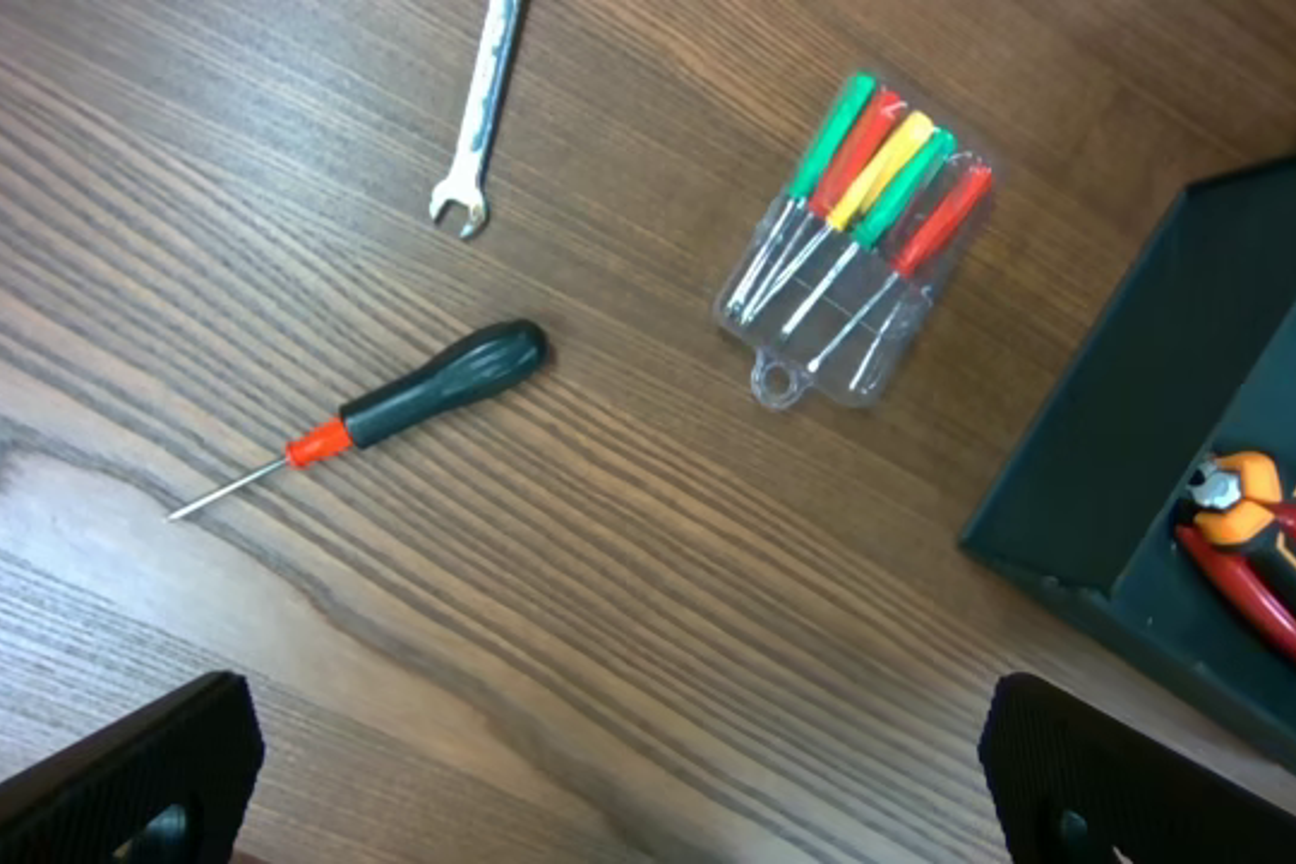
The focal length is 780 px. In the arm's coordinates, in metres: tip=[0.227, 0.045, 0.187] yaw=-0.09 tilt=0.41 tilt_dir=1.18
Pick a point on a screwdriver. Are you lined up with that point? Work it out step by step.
Screwdriver: pixel (495, 358)
Going straight down, the gripper lands at: (557, 490)
Error right in the picture ~ -0.022 m
Error up in the picture ~ 0.048 m
Picture right, in the arm's axes = (cos(yaw), sin(yaw)) = (cos(-0.09), sin(-0.09)) = (0.996, -0.090)
Picture up, in the arm's axes = (-sin(yaw), cos(yaw)) = (0.090, 0.996)
Move = error right * picture right + error up * picture up = -0.022 * (0.996, -0.090) + 0.048 * (0.090, 0.996) = (-0.018, 0.050) m
New position = tip + move = (0.227, 0.045) + (-0.018, 0.050) = (0.209, 0.095) m
Length of the move = sqrt((-0.018)**2 + 0.050**2) = 0.053 m
Lined up (within 0.02 m)? 0.053 >= 0.02, so no
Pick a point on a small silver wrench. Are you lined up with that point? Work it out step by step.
Small silver wrench: pixel (459, 190)
Going straight down, the gripper lands at: (557, 490)
Error right in the picture ~ -0.035 m
Error up in the picture ~ 0.109 m
Picture right, in the arm's axes = (cos(yaw), sin(yaw)) = (cos(-0.09), sin(-0.09)) = (0.996, -0.090)
Picture up, in the arm's axes = (-sin(yaw), cos(yaw)) = (0.090, 0.996)
Move = error right * picture right + error up * picture up = -0.035 * (0.996, -0.090) + 0.109 * (0.090, 0.996) = (-0.025, 0.112) m
New position = tip + move = (0.227, 0.045) + (-0.025, 0.112) = (0.202, 0.157) m
Length of the move = sqrt((-0.025)**2 + 0.112**2) = 0.115 m
Lined up (within 0.02 m)? 0.115 >= 0.02, so no
